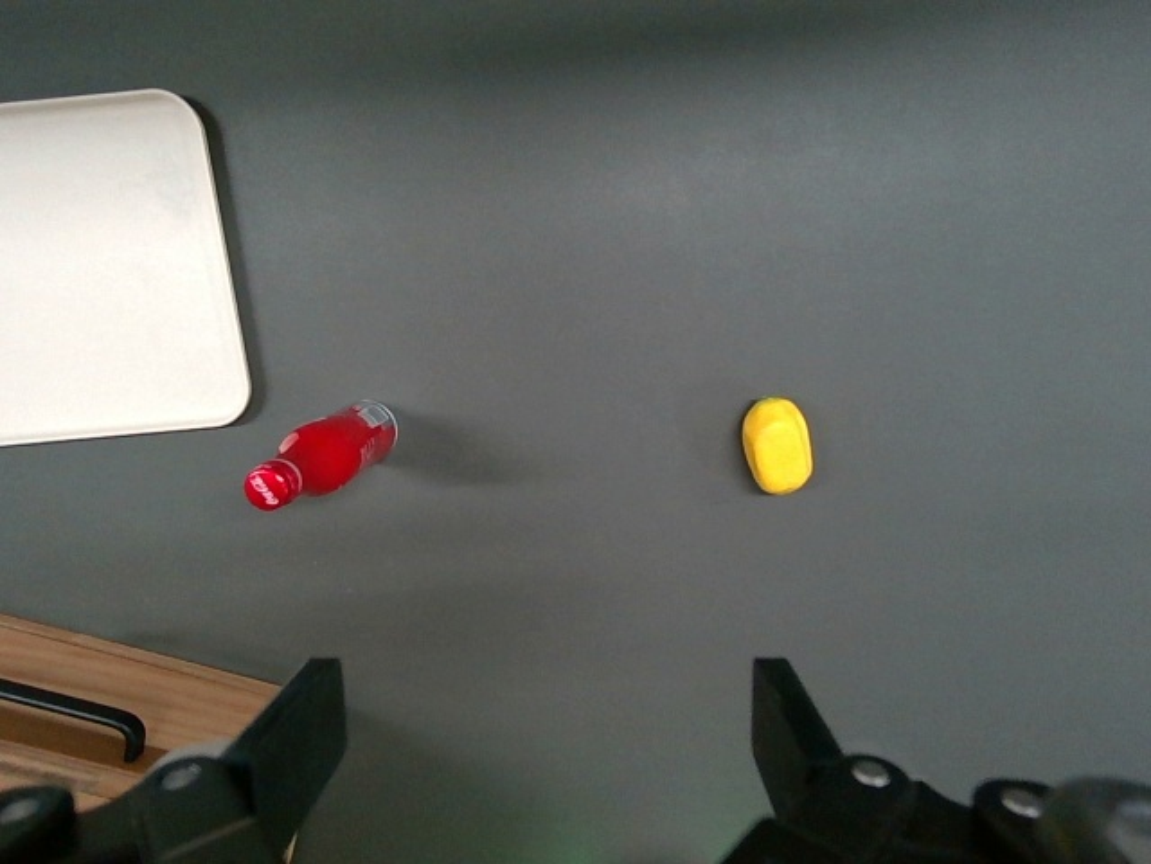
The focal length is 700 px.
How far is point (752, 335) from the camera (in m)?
0.580
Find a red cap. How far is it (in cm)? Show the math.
Location: (274, 485)
Edges: (247, 497), (298, 471)
Size in the image = sqrt((298 - 247)**2 + (497 - 471)**2) = 57 px
Actual size ~ 3.3 cm
Depth = focal length * actual size / size in the image = 700 * 3.3 / 57 = 40.5 cm
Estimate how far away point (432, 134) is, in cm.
54.7
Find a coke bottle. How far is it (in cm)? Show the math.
Location: (333, 449)
Edges: (304, 424), (336, 489)
Size in the image = sqrt((336 - 304)**2 + (489 - 424)**2) = 72 px
Actual size ~ 5.1 cm
Depth = focal length * actual size / size in the image = 700 * 5.1 / 72 = 49.6 cm
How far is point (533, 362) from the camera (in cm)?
58.3
